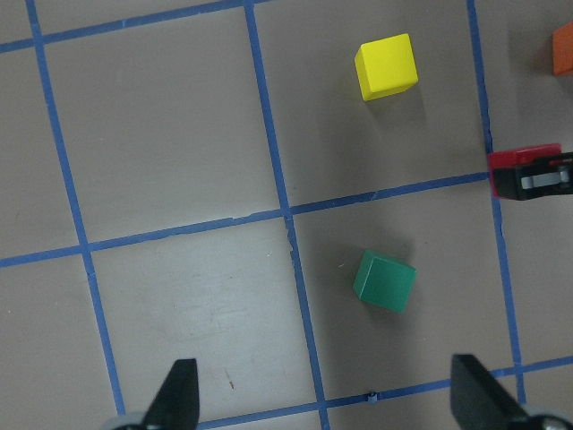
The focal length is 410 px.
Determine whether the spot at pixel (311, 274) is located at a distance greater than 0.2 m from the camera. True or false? true
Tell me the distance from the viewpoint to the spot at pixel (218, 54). 0.464 m from the camera.
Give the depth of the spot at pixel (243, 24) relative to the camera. It's about 0.461 m away.
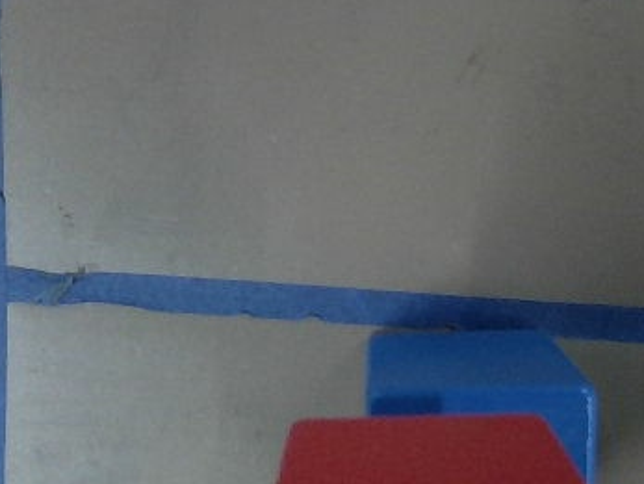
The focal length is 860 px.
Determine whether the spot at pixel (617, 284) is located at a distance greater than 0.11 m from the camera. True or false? true
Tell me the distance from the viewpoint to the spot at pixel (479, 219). 0.225 m from the camera.
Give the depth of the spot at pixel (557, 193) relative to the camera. It's about 0.223 m away.
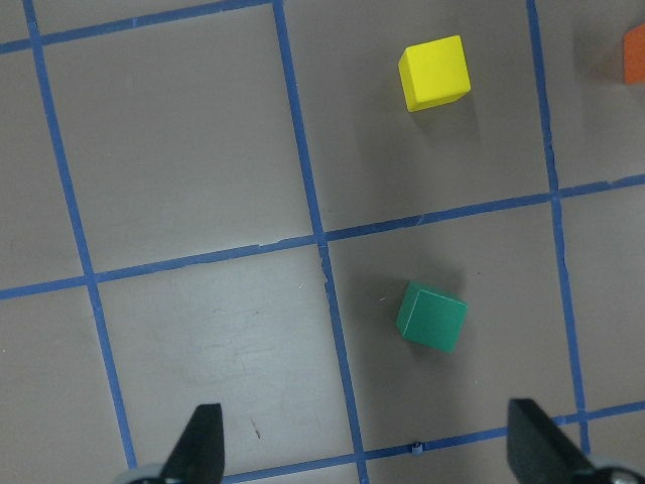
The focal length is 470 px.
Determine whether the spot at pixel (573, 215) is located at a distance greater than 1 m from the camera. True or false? false
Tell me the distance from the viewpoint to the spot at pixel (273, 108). 0.462 m from the camera.
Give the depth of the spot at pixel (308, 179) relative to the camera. It's about 0.469 m away.
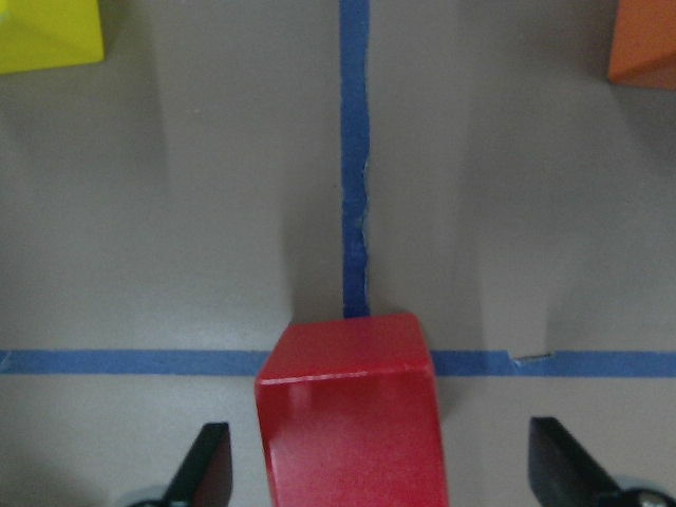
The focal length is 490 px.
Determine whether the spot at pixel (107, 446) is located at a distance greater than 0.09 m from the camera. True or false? true
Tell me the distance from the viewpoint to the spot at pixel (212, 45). 0.166 m from the camera.
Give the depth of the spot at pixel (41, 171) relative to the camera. It's about 0.177 m away.
